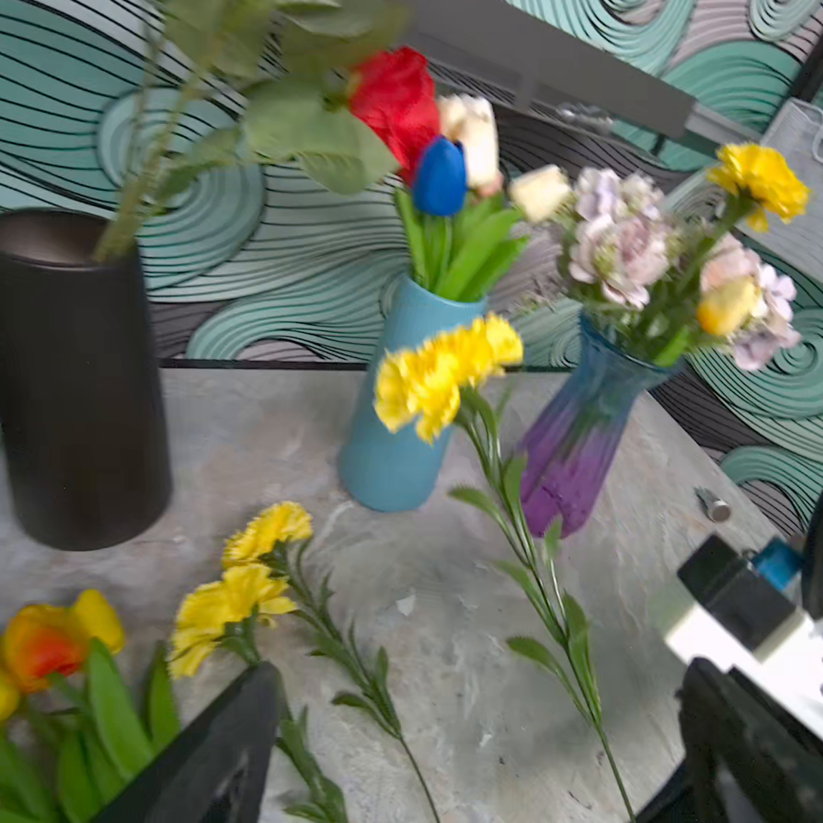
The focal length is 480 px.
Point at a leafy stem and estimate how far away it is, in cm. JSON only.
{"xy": [337, 645], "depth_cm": 36.1}
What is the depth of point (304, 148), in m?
0.275
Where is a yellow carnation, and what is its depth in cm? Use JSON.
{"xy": [752, 173], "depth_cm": 34.0}
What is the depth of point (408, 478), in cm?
45.9
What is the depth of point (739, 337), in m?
0.414
